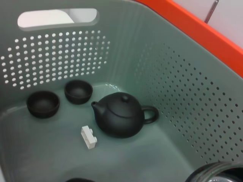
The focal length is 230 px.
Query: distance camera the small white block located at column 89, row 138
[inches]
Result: about 13.7 inches
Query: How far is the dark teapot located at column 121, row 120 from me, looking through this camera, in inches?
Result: about 14.1 inches
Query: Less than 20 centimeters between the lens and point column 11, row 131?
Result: no
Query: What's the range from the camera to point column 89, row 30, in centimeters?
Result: about 36.9 centimeters
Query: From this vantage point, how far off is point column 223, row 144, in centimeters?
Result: about 31.6 centimeters
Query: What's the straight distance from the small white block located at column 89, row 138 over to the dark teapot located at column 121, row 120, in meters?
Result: about 0.055 meters
